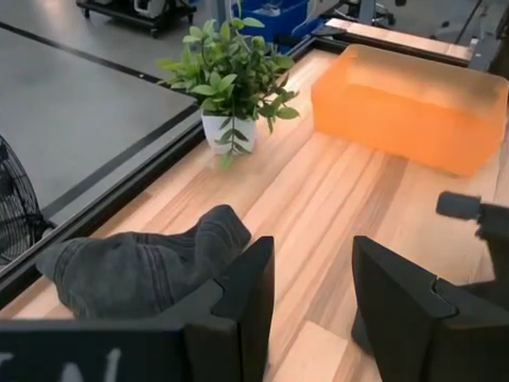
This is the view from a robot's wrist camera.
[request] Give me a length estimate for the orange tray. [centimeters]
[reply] approx. 24.5 centimeters
